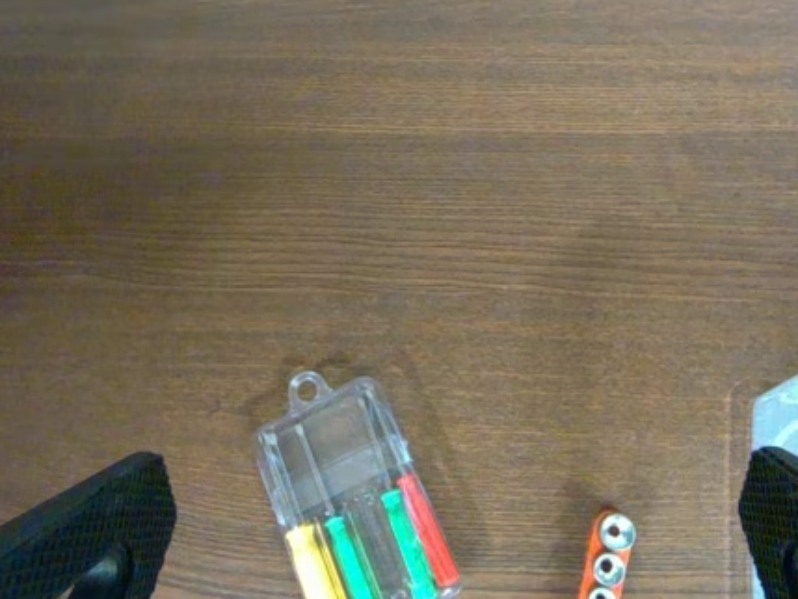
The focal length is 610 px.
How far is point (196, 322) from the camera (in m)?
0.353
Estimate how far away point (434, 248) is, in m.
0.355
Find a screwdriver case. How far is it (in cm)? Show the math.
Pixel: (367, 545)
Edge pixels: (278, 520), (413, 471)
Size in pixels = √((413 − 278)² + (520 − 471)²) = 144 px
Physical size ≈ 7.2 cm
Distance = focal length × physical size ÷ size in pixels = 610 × 7.2 ÷ 144 = 30.5 cm
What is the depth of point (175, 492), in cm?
32.2
